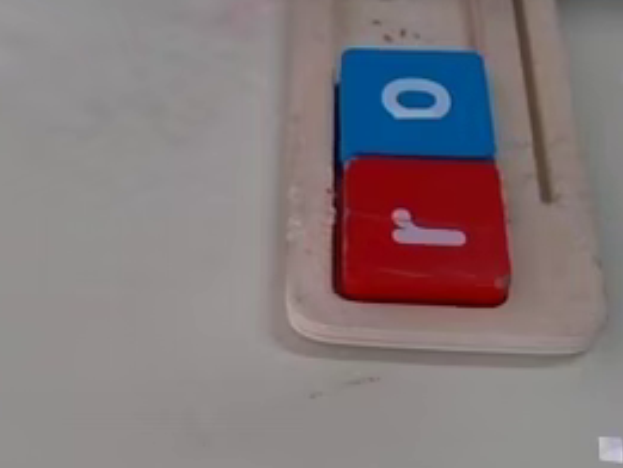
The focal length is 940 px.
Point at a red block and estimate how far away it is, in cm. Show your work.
Location: (421, 223)
Edges: (339, 229), (506, 234)
Span in pixels = sqrt((506 - 339)^2 + (234 - 229)^2) = 167 px
Real span: about 3.1 cm
Distance from the camera = focal length * real span / span in pixels = 940 * 3.1 / 167 = 17.4 cm
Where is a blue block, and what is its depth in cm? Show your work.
Location: (409, 103)
Edges: (340, 106), (490, 106)
Span in pixels = 490 - 340 = 150 px
Real span: about 3.1 cm
Distance from the camera = focal length * real span / span in pixels = 940 * 3.1 / 150 = 19.4 cm
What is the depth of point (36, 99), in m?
0.206
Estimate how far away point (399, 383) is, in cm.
16.8
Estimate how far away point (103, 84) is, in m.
0.208
